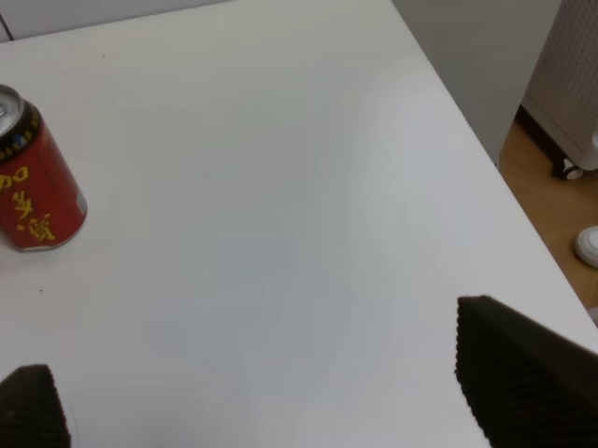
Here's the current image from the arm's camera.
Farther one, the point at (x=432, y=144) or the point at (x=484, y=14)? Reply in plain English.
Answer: The point at (x=484, y=14) is further.
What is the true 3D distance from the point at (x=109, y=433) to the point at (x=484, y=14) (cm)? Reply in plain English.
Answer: Just about 68.8 centimeters.
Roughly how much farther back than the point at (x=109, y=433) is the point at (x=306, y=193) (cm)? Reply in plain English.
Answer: The point at (x=306, y=193) sits 11.1 centimeters further back.
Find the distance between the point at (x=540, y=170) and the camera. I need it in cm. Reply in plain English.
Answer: 134.7 centimeters, roughly.
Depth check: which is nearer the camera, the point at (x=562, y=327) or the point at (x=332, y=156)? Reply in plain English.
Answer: The point at (x=562, y=327) is nearer.
